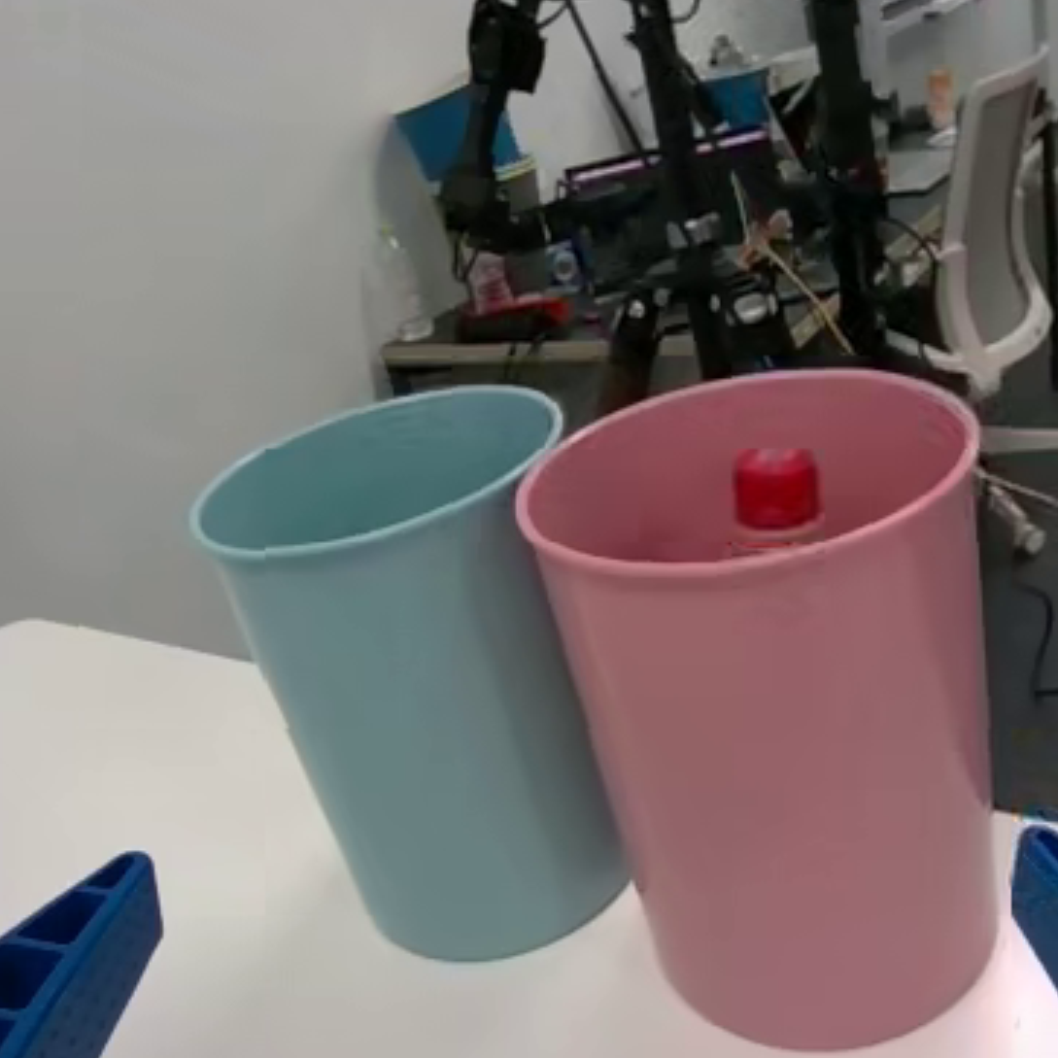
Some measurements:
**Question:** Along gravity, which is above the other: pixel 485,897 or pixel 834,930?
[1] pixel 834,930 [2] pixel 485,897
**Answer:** 1

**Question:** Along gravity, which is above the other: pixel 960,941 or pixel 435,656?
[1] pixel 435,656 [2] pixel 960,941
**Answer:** 1

